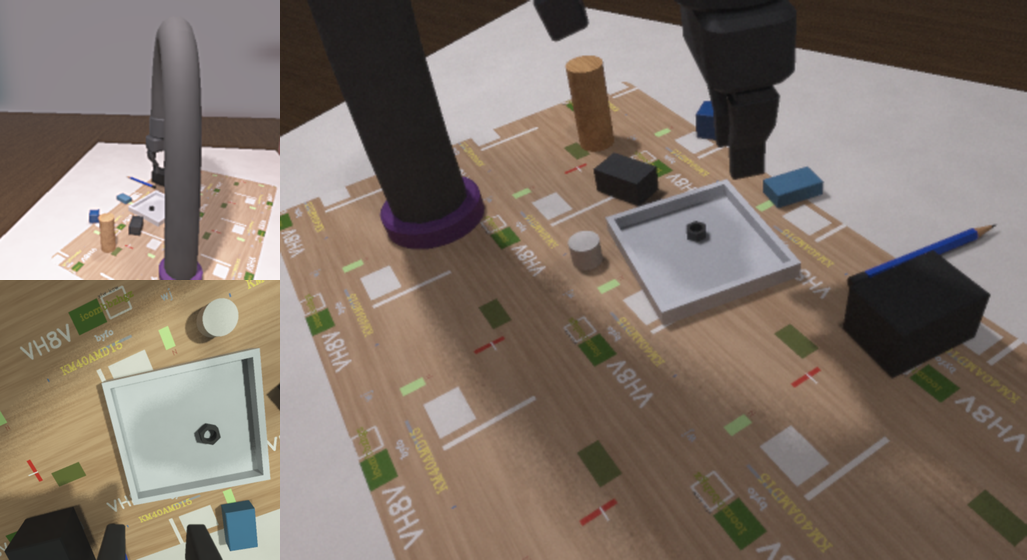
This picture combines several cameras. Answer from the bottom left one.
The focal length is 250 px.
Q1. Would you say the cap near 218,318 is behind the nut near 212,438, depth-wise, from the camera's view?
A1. Nope

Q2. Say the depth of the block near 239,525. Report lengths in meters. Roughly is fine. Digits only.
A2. 0.24

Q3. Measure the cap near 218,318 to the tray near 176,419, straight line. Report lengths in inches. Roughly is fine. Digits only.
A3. 3

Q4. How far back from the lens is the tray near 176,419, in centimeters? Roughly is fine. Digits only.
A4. 22

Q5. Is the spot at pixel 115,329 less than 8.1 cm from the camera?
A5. Nope

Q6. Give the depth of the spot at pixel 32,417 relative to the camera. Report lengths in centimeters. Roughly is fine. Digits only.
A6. 22

